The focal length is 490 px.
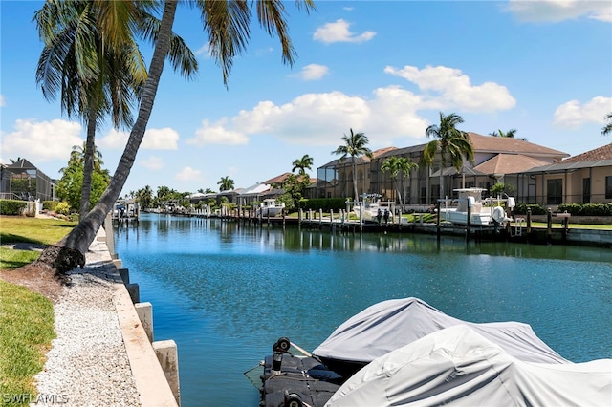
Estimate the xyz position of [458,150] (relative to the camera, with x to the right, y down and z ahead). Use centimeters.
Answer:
(1724, -600, 5488)

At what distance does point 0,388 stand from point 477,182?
195ft

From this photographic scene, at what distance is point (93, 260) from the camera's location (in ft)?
60.0

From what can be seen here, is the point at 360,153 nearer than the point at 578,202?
No

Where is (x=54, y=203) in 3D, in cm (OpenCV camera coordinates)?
(-3043, -6, 5862)

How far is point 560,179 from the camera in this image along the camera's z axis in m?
49.8

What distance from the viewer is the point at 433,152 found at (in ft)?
183

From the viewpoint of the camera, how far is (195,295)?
1877 centimetres

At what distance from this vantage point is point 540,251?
114 ft

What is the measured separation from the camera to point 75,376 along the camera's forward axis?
20.3 ft

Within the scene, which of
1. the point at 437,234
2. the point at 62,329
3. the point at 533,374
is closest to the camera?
the point at 533,374

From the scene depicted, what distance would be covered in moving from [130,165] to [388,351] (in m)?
9.32

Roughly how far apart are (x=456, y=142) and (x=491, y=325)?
50.0m

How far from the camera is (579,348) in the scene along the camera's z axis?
12.4m

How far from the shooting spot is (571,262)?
29.3m

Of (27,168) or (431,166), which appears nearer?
(27,168)

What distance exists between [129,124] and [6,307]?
17577 millimetres

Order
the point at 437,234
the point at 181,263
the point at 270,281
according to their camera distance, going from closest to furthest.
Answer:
the point at 270,281
the point at 181,263
the point at 437,234

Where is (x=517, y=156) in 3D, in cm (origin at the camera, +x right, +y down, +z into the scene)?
(2696, -602, 6178)

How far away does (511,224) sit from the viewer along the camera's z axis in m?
44.2

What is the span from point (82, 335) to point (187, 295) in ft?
35.7

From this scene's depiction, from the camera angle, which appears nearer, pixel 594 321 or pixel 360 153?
pixel 594 321

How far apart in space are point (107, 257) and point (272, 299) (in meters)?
7.12
